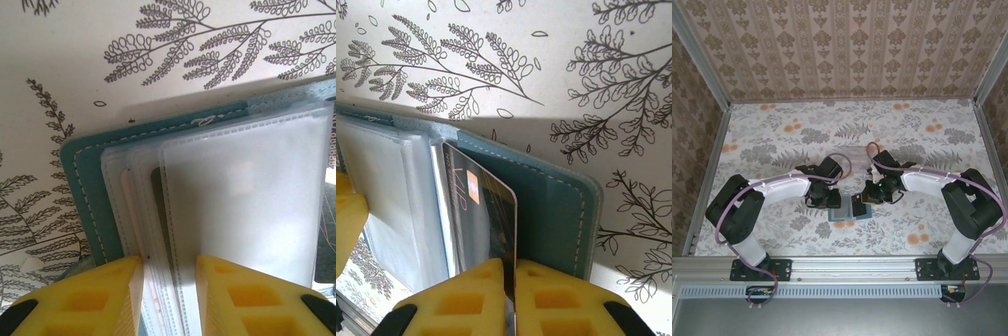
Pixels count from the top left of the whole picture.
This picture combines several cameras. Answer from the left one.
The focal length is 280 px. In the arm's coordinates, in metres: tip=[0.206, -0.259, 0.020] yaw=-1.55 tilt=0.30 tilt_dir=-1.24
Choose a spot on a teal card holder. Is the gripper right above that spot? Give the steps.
Teal card holder: at (85, 188)
Where the gripper would land: (168, 267)
Gap right in the picture ≈ -0.023 m
Gap up in the picture ≈ 0.030 m
Picture right, in the arm's axes = (cos(yaw), sin(yaw)) = (cos(-1.55), sin(-1.55)) = (0.021, -1.000)
Picture up, in the arm's axes = (-sin(yaw), cos(yaw)) = (1.000, 0.021)
Move = gap right * picture right + gap up * picture up = -0.023 * (0.021, -1.000) + 0.030 * (1.000, 0.021) = (0.030, 0.024) m
Goal = tip + move = (0.206, -0.259) + (0.030, 0.024) = (0.236, -0.235) m
Length of the move = sqrt(0.030^2 + 0.024^2) = 0.038 m
Lined up (within 0.02 m)? 0.038 >= 0.02, so no
